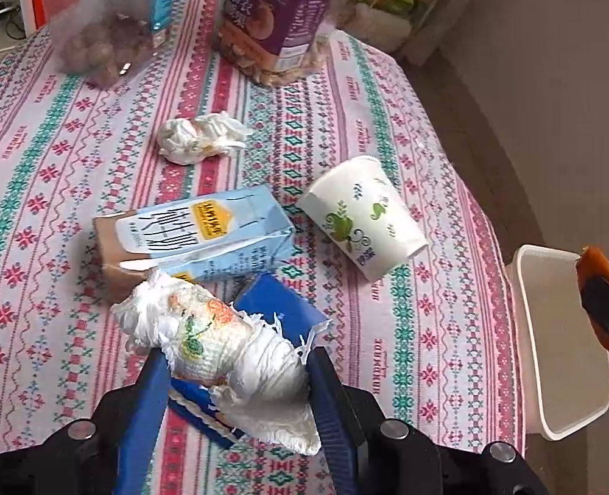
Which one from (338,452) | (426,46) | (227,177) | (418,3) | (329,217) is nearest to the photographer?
(338,452)

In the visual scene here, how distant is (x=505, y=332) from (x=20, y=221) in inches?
16.91

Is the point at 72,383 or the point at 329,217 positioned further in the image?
the point at 329,217

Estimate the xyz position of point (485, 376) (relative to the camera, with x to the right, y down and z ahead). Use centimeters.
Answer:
(16.8, 11.2, 29.8)

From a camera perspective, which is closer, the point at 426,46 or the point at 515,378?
the point at 515,378

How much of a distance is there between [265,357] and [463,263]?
0.934 ft

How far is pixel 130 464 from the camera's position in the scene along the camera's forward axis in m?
0.064

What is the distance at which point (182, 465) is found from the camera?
0.628 ft

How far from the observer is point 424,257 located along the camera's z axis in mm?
323

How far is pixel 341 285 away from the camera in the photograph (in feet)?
0.929

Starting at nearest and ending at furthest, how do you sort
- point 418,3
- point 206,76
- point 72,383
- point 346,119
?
point 72,383 < point 206,76 < point 346,119 < point 418,3

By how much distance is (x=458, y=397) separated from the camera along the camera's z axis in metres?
0.280

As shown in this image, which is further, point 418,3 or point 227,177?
point 418,3

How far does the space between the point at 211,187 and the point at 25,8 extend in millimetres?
783

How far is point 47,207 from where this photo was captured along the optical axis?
0.225 metres

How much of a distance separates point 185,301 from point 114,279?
0.323 feet

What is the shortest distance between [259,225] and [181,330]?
132 millimetres

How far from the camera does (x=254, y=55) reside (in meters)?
0.328

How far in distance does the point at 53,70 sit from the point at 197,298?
1.091ft

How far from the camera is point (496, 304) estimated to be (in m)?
0.335

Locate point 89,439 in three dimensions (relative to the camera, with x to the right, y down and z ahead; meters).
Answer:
(-0.045, 0.042, 0.064)

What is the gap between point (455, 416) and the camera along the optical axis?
0.891 ft

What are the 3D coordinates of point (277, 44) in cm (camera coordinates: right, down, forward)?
(-1.8, -18.4, 30.4)
